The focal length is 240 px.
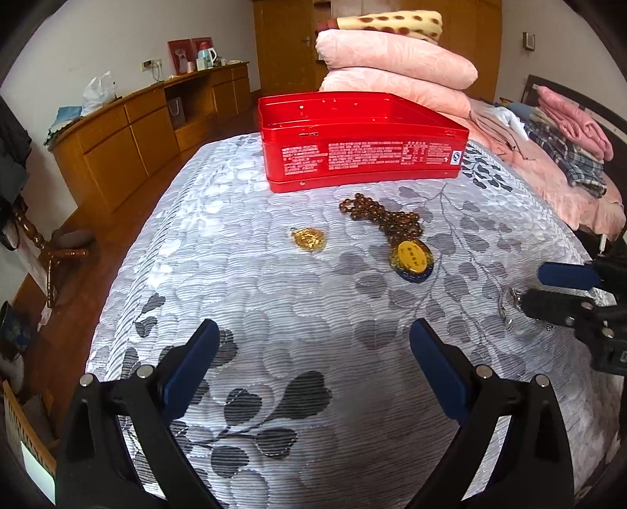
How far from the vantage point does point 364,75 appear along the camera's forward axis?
71.9 cm

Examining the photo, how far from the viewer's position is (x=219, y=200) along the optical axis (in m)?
0.233

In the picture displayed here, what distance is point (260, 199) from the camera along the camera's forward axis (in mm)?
231

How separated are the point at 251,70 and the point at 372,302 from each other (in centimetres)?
413.1

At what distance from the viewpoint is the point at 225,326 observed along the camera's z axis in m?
0.139

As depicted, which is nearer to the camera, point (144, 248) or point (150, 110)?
point (144, 248)

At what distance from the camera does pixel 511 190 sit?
25.3 centimetres

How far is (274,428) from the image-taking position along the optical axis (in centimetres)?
9.8

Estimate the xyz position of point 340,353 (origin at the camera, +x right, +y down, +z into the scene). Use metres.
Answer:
(0.014, 0.054, 0.127)

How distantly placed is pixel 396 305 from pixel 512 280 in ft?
0.379

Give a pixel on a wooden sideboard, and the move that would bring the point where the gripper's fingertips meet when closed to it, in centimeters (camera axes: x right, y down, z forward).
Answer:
(129, 133), offset (-112.8, -79.0, 86.0)

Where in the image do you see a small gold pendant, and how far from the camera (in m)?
(308, 239), 0.184 m

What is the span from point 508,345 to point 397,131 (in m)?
0.212

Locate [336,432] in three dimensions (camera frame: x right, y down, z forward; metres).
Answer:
(0.011, 0.087, 0.096)

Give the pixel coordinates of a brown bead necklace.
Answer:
[381, 215]

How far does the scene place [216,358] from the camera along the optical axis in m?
0.124

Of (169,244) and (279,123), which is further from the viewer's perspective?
(279,123)

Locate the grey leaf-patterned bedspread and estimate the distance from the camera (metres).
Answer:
(275,297), 0.154 metres

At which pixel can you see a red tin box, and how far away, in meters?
(361, 137), 0.206 meters

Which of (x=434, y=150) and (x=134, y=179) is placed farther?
(x=134, y=179)

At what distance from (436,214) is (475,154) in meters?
0.253

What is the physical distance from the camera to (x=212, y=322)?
0.103 meters

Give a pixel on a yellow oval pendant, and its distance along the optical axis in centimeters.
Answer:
(411, 256), 16.6 centimeters
